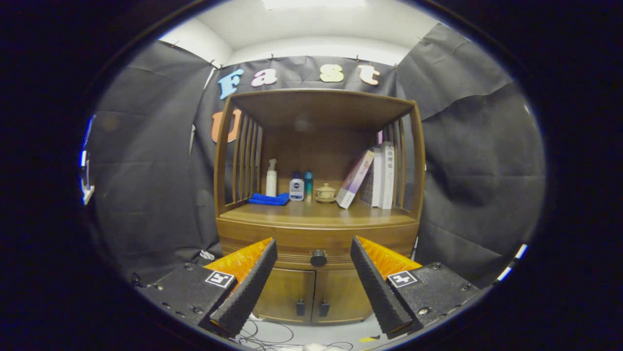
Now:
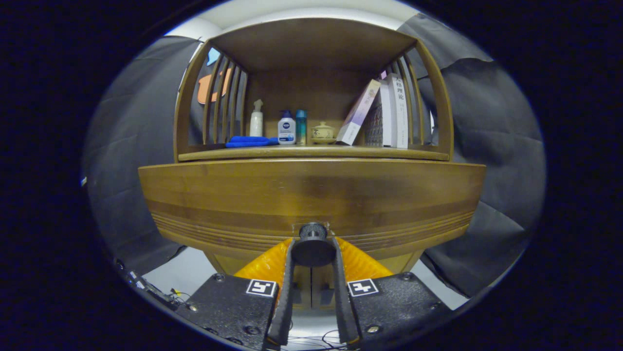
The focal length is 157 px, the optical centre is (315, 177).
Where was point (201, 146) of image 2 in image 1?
[232, 205]
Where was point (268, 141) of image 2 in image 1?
[283, 202]
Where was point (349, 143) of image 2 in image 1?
[346, 207]
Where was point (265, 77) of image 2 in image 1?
[278, 132]
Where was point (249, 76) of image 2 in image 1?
[264, 131]
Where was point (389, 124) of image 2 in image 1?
[378, 189]
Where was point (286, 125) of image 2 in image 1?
[296, 185]
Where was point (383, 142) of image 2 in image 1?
[372, 204]
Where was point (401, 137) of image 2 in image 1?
[386, 200]
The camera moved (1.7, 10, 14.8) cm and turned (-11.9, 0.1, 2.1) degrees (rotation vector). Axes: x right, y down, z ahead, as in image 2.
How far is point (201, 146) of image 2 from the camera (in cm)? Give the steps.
In image 1: (232, 205)
Lens distortion: too large to triangulate
Estimated depth ≈ 29.3 cm
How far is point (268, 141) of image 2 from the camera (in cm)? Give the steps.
In image 1: (283, 202)
Lens distortion: too large to triangulate
Estimated depth ≈ 41.9 cm
